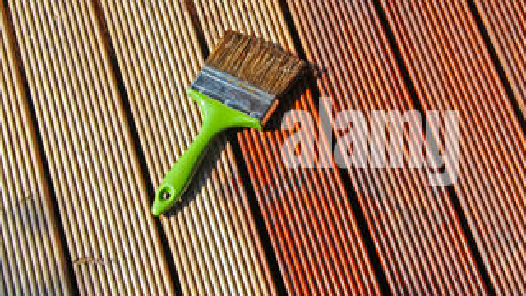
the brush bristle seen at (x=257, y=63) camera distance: 95.2 centimetres.
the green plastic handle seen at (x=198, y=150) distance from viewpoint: 93.4 centimetres.
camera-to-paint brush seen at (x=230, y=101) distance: 93.8 centimetres.
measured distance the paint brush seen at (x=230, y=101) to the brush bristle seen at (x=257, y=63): 5.7 centimetres.
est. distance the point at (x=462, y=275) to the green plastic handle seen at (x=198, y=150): 34.8 centimetres.
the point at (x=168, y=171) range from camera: 93.7 centimetres.
